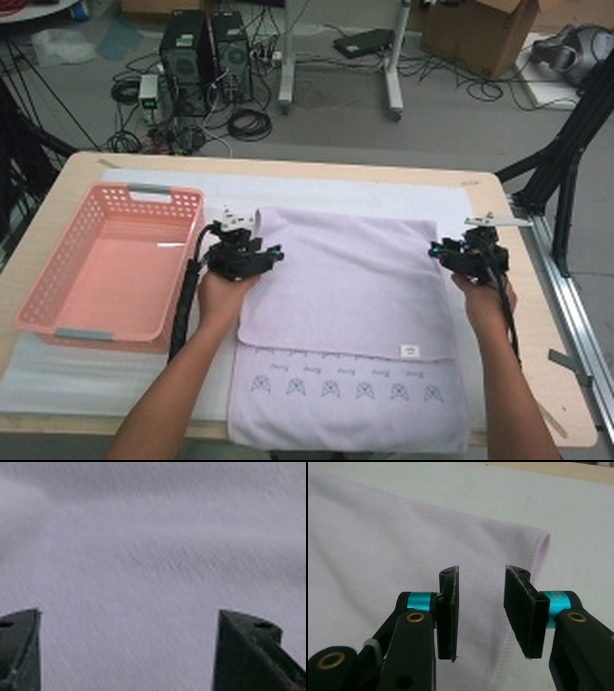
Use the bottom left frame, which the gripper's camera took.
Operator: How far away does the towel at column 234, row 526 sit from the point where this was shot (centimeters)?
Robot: 21.8 centimeters
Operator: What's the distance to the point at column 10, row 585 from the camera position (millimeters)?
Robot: 165 millimeters
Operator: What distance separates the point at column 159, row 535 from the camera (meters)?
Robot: 0.201 meters
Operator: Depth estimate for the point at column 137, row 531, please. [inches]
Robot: 7.8 inches
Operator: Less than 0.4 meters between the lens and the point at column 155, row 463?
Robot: yes
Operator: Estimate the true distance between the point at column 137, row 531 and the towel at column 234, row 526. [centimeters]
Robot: 4.4 centimeters
